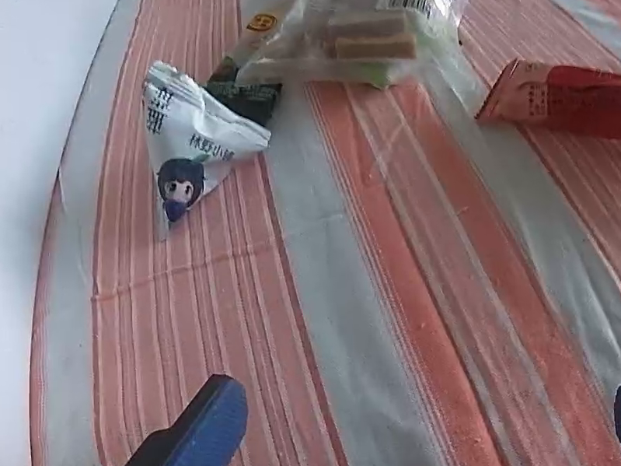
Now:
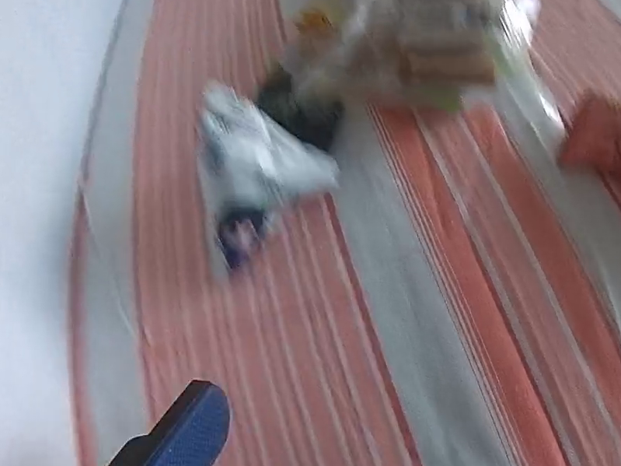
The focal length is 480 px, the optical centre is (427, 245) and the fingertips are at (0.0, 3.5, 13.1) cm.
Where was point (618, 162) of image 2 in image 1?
[534, 114]
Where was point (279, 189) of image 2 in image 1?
[211, 147]
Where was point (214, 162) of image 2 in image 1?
[154, 124]
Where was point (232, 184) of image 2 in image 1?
[169, 142]
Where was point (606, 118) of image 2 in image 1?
[523, 75]
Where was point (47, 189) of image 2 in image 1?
[28, 167]
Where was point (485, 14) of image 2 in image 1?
out of view
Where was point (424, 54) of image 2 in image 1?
[350, 35]
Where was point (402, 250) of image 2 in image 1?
[322, 202]
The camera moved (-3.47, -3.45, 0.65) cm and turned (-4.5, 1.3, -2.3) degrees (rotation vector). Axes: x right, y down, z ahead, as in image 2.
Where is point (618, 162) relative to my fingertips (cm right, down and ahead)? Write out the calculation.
Same point in image 1: (534, 114)
Lens distortion: too large to triangulate
Depth by eye ≈ 18.4 cm
Right of the camera ≈ 7.8 cm
Down from the camera ≈ -3.4 cm
From the fingertips = (right, down, depth) - fingertips = (7.8, -3.4, 18.4) - (0.0, 3.5, 13.1) = (7.8, -6.9, 5.3) cm
Between the fingers? no
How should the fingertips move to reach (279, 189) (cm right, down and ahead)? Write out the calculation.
Same point in image 1: (211, 147)
Lens distortion: too large to triangulate
Depth by eye ≈ 15.7 cm
Right of the camera ≈ -5.0 cm
Down from the camera ≈ -1.9 cm
From the fingertips = (right, down, depth) - fingertips = (-5.0, -1.9, 15.7) - (0.0, 3.5, 13.1) = (-5.0, -5.4, 2.6) cm
Between the fingers? no
